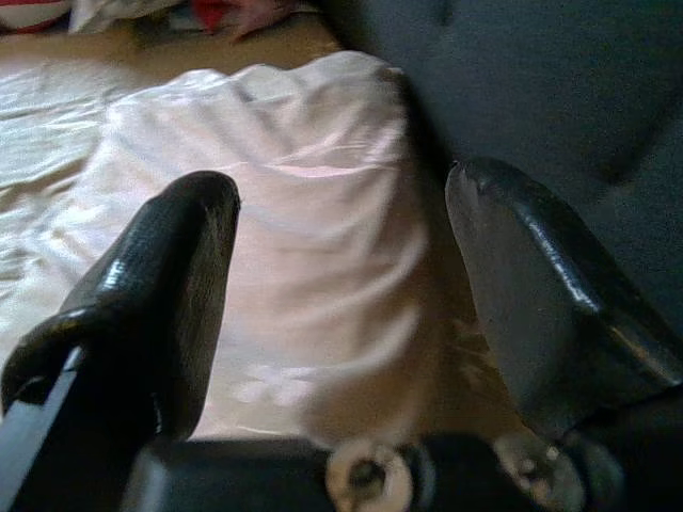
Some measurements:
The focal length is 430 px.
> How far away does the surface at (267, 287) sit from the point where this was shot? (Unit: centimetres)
31.1 centimetres.
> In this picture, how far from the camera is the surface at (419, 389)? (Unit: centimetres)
26.8 centimetres.
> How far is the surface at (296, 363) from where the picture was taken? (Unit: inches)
10.3 inches.
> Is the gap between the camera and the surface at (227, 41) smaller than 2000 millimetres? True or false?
True.
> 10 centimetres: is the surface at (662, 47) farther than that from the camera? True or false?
True.
